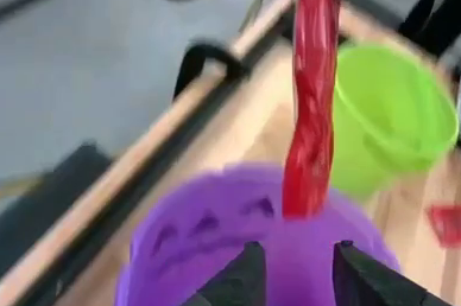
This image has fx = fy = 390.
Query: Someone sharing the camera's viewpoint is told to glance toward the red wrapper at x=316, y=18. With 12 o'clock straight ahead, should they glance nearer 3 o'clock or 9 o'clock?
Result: 3 o'clock
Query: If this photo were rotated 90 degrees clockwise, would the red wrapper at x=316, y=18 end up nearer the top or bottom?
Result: bottom
